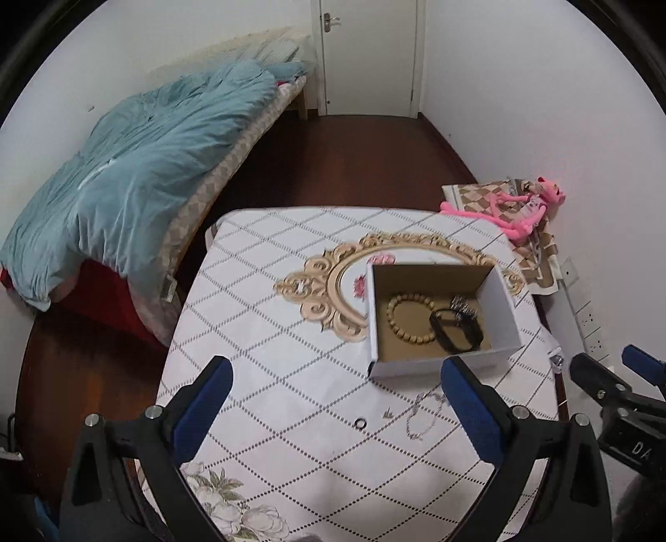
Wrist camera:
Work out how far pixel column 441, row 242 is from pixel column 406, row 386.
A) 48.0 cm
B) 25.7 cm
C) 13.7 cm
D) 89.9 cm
B
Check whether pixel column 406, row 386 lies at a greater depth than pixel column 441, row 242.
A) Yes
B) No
B
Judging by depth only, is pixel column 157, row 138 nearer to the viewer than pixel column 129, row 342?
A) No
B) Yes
B
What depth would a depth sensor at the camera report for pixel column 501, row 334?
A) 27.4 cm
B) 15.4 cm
A
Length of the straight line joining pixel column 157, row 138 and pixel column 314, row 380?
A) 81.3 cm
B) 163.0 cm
A
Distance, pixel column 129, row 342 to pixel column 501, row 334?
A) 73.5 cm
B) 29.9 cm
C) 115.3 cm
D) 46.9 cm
C
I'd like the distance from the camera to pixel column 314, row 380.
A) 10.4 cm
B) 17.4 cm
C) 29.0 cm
C
